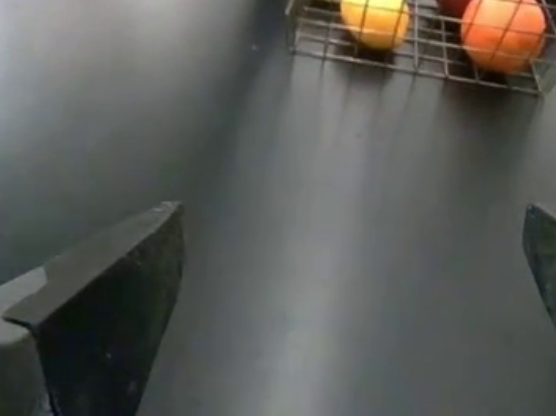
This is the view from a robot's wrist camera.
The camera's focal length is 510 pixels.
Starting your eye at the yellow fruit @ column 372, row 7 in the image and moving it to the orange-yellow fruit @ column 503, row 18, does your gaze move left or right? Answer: Right.
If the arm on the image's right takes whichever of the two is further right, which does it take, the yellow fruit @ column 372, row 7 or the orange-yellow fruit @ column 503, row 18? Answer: The orange-yellow fruit.
